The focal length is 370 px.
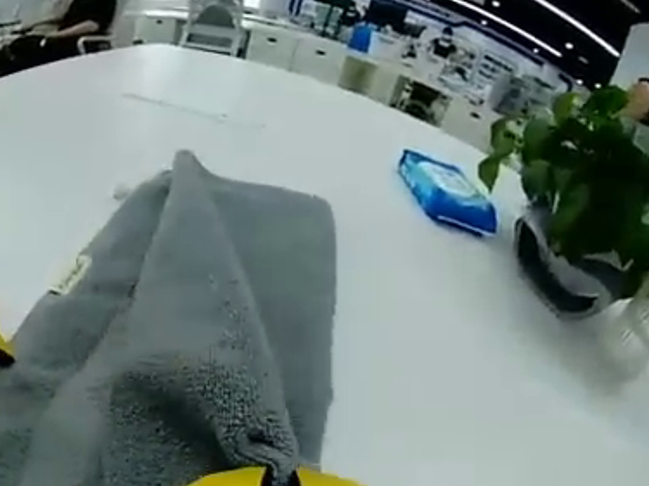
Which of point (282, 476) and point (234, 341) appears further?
point (234, 341)

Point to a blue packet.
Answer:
[449, 192]

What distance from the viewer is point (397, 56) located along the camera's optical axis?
280.5cm

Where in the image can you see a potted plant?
(611, 192)

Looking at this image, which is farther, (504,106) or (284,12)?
(284,12)

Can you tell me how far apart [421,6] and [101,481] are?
6.33m

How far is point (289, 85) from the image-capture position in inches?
34.47

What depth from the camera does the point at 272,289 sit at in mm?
250

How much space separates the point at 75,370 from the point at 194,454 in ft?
0.33

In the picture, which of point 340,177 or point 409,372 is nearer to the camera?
point 409,372

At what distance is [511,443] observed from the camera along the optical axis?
0.22 m

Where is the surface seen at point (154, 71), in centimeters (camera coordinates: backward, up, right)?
(-73.7, 42.5, -38.1)

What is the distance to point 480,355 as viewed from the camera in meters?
0.29

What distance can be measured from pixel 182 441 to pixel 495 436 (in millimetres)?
222

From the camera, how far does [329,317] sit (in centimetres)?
25.4

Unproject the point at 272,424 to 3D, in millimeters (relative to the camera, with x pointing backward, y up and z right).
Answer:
(-112, -62, -17)

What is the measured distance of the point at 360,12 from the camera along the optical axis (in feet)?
15.98

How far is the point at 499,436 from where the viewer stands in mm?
224

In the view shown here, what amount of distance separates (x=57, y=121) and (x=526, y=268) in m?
0.69
